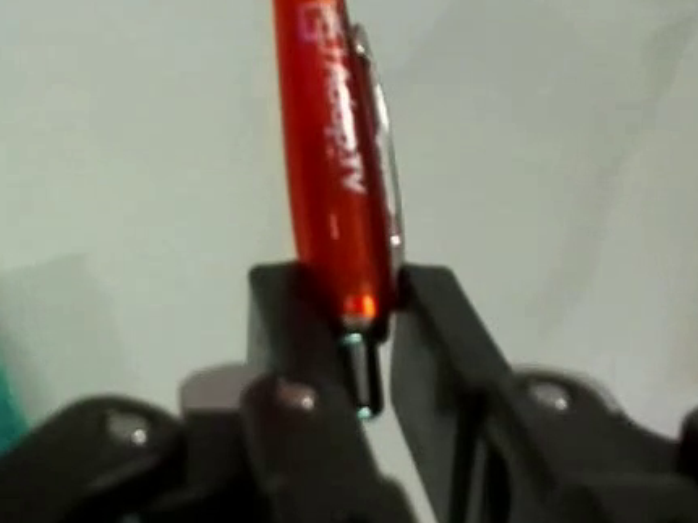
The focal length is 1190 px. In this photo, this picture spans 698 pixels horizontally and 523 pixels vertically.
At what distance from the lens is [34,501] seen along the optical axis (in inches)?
4.16

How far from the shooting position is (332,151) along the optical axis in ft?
0.533

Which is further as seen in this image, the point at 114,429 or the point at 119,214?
the point at 119,214

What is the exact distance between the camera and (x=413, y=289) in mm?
162

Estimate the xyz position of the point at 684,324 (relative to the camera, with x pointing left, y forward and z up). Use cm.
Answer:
(-9.9, 38.7, -1.9)

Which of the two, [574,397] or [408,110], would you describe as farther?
[408,110]

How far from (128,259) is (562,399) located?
17.7 cm

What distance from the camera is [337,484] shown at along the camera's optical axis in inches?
4.21

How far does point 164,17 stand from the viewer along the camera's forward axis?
28.3 centimetres

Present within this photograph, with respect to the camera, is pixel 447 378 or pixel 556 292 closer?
pixel 447 378

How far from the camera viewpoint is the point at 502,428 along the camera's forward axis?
0.128m

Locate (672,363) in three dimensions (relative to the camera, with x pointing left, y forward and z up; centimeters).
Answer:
(-9.6, 38.8, -3.1)

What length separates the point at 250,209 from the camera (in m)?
0.307

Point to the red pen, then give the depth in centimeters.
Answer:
[316, 18], 16.6 centimeters

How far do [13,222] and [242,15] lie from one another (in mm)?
76

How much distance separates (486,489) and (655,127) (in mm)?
249

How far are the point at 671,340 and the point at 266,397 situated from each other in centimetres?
27.7

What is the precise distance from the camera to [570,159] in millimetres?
351
